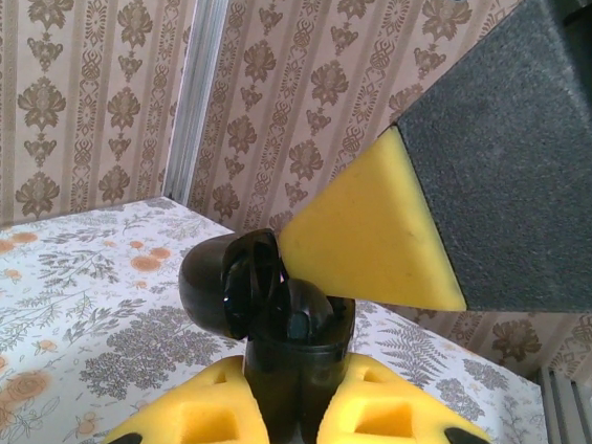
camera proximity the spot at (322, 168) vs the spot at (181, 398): The spot at (181, 398)
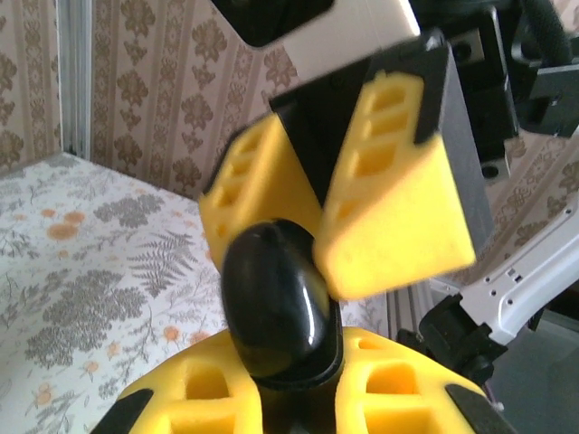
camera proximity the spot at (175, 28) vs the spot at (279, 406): The spot at (279, 406)
